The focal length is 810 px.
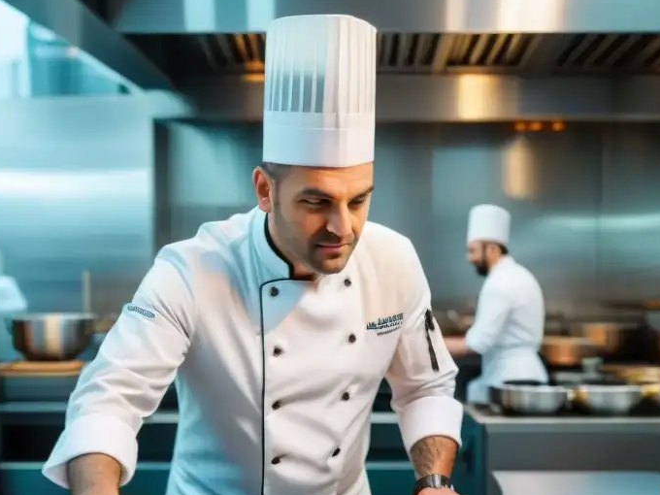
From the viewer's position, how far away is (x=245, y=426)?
1.79 meters

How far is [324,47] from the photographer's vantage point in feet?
5.22

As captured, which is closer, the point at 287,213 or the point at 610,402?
the point at 287,213

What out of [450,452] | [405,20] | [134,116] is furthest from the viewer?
[134,116]

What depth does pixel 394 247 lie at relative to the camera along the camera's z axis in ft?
6.43

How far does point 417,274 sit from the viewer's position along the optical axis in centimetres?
197

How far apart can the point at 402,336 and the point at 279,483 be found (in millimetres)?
447

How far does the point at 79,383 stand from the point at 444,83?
9.65 ft

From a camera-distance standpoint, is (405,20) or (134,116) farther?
(134,116)

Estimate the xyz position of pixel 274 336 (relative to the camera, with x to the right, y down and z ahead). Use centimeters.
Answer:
(-12, 19, 175)

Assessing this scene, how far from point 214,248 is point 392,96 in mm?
2450

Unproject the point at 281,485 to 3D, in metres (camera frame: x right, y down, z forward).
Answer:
(-0.11, 0.54, 1.78)

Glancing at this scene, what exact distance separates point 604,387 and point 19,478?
2.37m

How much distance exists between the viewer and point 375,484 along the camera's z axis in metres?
3.34

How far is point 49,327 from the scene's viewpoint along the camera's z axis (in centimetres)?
366

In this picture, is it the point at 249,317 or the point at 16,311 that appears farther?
the point at 16,311

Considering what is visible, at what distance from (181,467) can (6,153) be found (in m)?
3.22

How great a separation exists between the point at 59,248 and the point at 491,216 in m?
2.43

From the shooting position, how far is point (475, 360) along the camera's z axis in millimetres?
4432

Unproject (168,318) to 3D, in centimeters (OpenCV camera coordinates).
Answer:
(-34, 15, 168)

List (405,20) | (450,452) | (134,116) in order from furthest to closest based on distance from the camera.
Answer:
(134,116) → (405,20) → (450,452)

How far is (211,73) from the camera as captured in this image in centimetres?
404

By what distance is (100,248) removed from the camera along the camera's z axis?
4550mm
